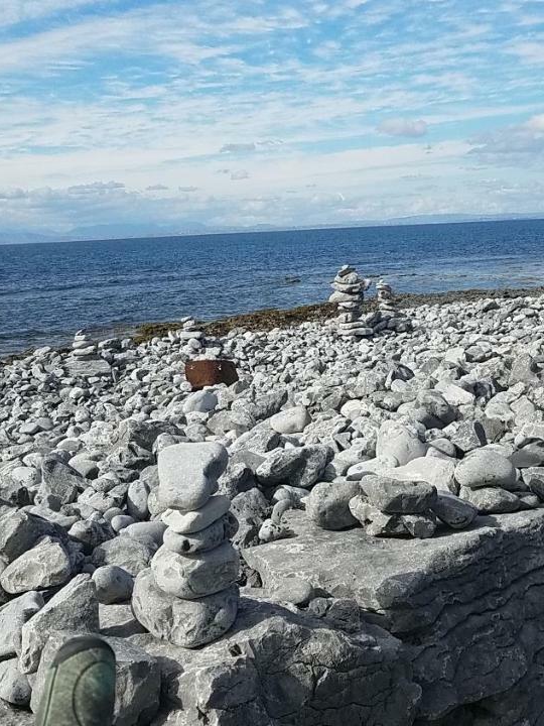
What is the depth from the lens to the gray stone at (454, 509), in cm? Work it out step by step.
Opposite edges: (434, 498), (476, 521)
True span across the view ≈ 31.7 cm
Span in pixels = sqrt((476 - 434)^2 + (521 - 498)^2) = 48 px
Focal length ≈ 810 px
Distance from the camera = focal length * true span / span in pixels = 810 * 31.7 / 48 = 534.9 cm
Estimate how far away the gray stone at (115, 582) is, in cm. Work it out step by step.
Opposite edges: (91, 579), (134, 579)
True span across the view ≈ 25.5 cm
Span in pixels = 134 - 91 = 43 px
Distance from the camera = focal length * true span / span in pixels = 810 * 25.5 / 43 = 480.3 cm
